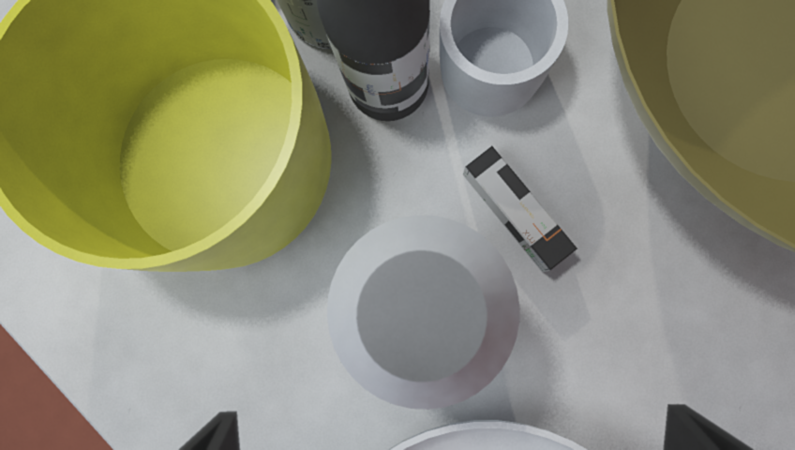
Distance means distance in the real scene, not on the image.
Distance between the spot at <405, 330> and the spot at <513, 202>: 16.9 cm
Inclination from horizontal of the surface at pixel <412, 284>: 0 degrees
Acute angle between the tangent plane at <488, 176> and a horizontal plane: 0 degrees
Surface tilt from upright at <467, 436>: 37 degrees
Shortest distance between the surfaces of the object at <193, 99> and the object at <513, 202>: 6.8 cm
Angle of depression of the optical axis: 83 degrees
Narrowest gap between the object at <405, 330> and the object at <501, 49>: 7.2 cm
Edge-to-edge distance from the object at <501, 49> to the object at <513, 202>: 2.0 cm
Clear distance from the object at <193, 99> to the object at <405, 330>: 3.9 cm
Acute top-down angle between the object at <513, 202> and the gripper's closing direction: 53 degrees
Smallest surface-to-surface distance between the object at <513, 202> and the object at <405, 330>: 2.8 cm
